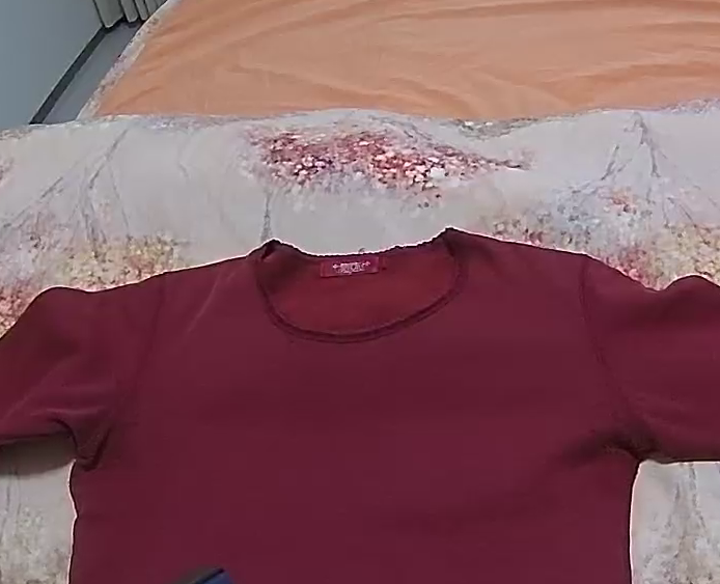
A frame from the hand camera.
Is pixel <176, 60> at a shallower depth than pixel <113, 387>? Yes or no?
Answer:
No.
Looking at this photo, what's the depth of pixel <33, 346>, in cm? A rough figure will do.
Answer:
I'd say 62cm.
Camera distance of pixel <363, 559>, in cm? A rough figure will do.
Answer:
Around 48cm.
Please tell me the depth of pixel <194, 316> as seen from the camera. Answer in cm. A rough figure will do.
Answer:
64cm or so.
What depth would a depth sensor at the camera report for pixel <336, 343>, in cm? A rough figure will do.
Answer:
Roughly 59cm.
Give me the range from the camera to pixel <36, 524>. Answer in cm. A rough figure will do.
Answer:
It's roughly 54cm from the lens.
